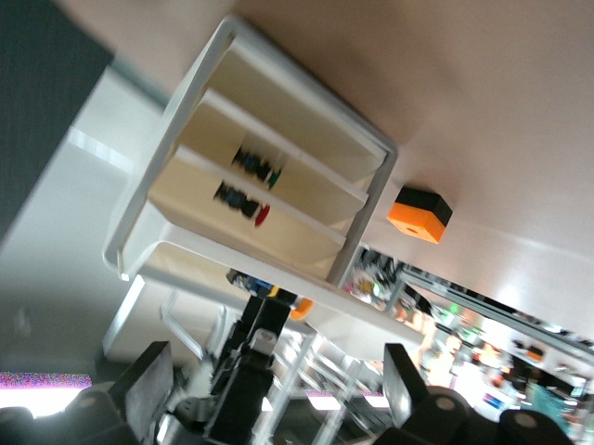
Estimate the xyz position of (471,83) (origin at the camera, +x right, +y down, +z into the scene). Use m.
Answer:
(0.150, -0.124, 0.311)

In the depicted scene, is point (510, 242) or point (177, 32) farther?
point (510, 242)

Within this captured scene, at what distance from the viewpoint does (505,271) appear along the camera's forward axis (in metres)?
0.836

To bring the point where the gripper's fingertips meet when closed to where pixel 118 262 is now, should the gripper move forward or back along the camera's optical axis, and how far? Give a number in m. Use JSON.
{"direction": "forward", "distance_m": 0.196}

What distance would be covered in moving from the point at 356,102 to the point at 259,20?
0.145 m

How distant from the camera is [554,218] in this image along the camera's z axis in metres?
0.468

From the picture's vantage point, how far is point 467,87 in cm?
31.9

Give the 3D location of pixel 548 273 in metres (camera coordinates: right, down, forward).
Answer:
(0.488, 0.093, 0.699)

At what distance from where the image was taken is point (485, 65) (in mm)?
284

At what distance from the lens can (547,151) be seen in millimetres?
347

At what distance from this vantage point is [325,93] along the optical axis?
0.439 m

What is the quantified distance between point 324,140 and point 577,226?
1.146 feet

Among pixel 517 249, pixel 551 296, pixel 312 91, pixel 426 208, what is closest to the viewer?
pixel 312 91

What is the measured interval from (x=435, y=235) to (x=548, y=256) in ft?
0.628

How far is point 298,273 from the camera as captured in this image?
1.118ft

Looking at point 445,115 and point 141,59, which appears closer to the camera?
point 445,115

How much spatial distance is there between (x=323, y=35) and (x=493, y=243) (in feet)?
1.752

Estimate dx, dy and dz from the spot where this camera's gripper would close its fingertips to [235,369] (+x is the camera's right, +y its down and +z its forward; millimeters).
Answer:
(-60, 92, 223)

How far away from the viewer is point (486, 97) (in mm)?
318

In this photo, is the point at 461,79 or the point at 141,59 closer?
the point at 461,79

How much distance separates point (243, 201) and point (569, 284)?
25.64 inches

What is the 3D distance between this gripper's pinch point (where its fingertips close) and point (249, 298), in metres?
0.286

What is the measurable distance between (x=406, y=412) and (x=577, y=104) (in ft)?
0.935

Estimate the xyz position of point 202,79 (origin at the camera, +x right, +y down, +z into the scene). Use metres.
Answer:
(-0.101, -0.154, 0.373)

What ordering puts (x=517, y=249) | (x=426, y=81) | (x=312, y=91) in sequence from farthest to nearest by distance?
(x=517, y=249) → (x=312, y=91) → (x=426, y=81)

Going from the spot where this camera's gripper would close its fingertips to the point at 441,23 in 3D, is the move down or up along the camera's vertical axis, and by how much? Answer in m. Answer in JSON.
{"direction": "up", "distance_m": 0.215}

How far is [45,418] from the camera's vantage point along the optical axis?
0.339 ft
